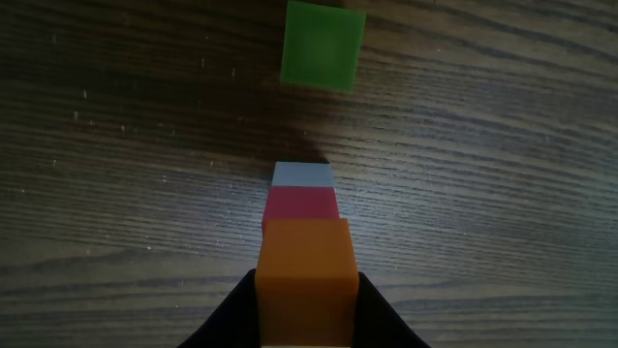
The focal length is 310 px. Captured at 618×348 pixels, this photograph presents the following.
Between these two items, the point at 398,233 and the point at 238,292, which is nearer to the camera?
the point at 238,292

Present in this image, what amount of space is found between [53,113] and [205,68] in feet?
0.237

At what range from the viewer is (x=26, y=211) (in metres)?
0.153

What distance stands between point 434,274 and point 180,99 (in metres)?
0.162

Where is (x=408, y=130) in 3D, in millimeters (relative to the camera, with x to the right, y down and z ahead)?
(46, -20, 146)

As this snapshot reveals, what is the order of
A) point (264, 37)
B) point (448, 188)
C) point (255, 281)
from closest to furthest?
point (255, 281) → point (264, 37) → point (448, 188)

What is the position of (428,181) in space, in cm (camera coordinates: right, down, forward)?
(5.9, 0.4, 15.7)

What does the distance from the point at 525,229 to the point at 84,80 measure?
8.94 inches

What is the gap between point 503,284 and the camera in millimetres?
184

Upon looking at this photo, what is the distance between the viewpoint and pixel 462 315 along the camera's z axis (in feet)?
0.631

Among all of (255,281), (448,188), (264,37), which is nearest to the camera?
(255,281)

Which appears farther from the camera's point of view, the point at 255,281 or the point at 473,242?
the point at 473,242

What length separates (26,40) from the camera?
0.125 meters

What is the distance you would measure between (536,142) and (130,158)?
19.3 cm

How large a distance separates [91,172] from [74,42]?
58mm

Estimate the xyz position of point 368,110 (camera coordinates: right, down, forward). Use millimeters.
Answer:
(27, -28, 142)

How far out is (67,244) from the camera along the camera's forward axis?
0.530ft

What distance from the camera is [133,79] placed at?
132 millimetres

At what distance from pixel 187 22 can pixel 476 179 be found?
0.150m

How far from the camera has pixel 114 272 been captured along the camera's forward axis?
0.170m

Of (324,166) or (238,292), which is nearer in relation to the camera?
(238,292)

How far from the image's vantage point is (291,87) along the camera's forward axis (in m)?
0.137

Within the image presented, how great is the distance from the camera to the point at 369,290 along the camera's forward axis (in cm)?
8.2
